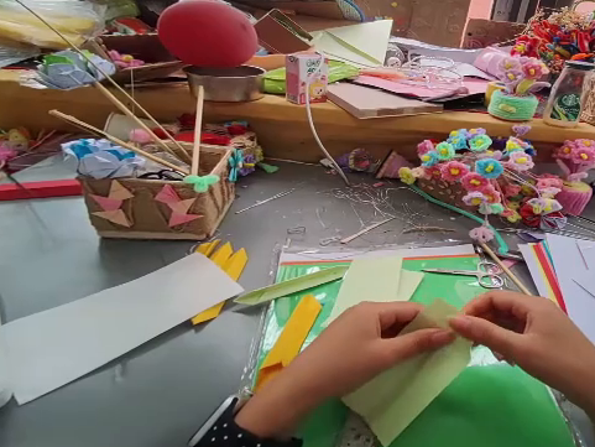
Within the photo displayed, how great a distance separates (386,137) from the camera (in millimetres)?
550

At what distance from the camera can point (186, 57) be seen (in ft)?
1.81

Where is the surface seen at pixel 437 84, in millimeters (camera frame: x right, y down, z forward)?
(230, -324, 629)

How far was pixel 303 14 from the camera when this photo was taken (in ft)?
2.84

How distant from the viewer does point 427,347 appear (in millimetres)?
281

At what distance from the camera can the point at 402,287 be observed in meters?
0.39

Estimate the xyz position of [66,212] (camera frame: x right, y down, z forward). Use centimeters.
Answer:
(-23.1, -2.6, 55.2)

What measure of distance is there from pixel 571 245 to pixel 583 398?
0.835 ft

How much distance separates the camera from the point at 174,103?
0.60 m

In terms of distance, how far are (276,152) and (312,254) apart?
300 millimetres

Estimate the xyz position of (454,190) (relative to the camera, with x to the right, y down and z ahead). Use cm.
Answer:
(20.0, -5.0, 50.1)

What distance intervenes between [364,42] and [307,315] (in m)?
0.75

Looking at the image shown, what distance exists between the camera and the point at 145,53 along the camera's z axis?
2.262 feet

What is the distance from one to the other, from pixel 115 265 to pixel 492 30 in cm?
89.4

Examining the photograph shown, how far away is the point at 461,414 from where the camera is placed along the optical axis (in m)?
0.30

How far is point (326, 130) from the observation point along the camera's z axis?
549 millimetres
